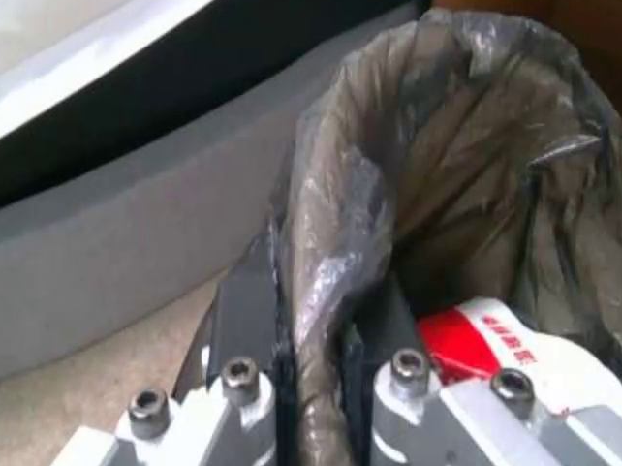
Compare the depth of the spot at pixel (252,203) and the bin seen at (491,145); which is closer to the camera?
The bin seen at (491,145).
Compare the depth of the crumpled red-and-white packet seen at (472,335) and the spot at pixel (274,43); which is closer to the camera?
The crumpled red-and-white packet seen at (472,335).
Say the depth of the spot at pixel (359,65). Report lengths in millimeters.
About 151 mm from the camera.
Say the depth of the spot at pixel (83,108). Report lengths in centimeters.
I'd say 52.2 cm.
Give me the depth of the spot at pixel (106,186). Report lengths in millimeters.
That's 589 mm.
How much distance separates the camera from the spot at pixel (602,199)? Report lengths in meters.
It's about 0.211 m away.
